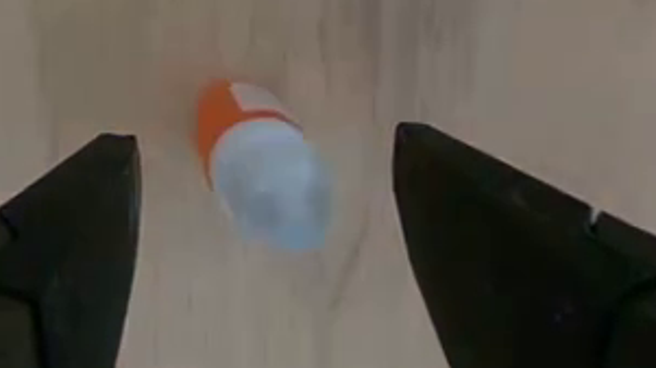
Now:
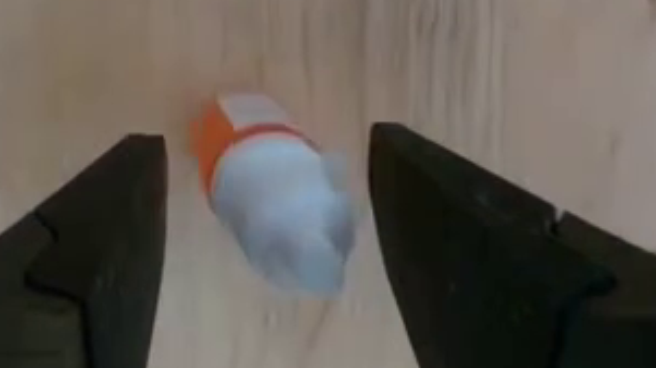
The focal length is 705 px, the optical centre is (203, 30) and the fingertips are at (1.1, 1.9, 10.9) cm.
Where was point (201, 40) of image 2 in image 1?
[227, 36]
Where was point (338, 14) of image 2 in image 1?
[351, 9]
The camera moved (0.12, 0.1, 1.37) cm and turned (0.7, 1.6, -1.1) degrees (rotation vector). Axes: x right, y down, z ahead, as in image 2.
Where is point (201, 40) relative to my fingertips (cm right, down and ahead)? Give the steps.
Match in image 1: (227, 36)
Lens distortion: small
Corrected for the turn = (227, 36) rotated by (-0.7, -1.6, 1.1) degrees = (207, 45)
Shift in x = 207 − 201 = 6 px, too small to triangulate
Depth by eye ≈ 11.5 cm
Right of the camera = (x − centre x) × depth / focal length = (201 − 203) × 11.5 / 705 = 0.0 cm
Down from the camera = (y − centre y) × depth / focal length = (40 − 30) × 11.5 / 705 = 0.2 cm
From the fingertips = (right, down, depth) − fingertips = (0.0, 0.2, 11.5) − (1.1, 1.9, 10.9) = (-1.1, -1.7, 0.6) cm
Would the fingertips close on that exact spot? maybe
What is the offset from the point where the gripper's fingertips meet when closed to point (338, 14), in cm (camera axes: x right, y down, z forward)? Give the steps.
Match in image 1: (351, 9)
Lens distortion: small
Corrected for the turn = (351, 9) rotated by (-0.7, -1.6, 1.1) degrees = (331, 20)
Shift in x = 331 − 338 = -7 px, too small to triangulate
Depth by eye ≈ 11.7 cm
Right of the camera = (x − centre x) × depth / focal length = (338 − 203) × 11.7 / 705 = 2.2 cm
Down from the camera = (y − centre y) × depth / focal length = (14 − 30) × 11.7 / 705 = -0.3 cm
From the fingertips = (right, down, depth) − fingertips = (2.2, -0.3, 11.7) − (1.1, 1.9, 10.9) = (1.1, -2.2, 0.8) cm
Would the fingertips close on that exact spot? maybe
